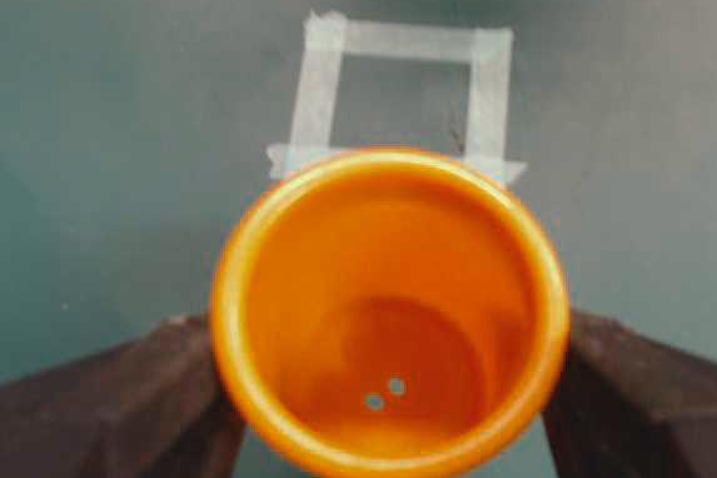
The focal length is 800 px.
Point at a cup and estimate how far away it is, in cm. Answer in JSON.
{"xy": [389, 319], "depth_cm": 16.3}
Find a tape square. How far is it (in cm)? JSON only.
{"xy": [403, 96], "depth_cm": 22.5}
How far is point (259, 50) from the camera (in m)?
0.230
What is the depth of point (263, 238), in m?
0.130
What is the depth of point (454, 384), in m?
0.162
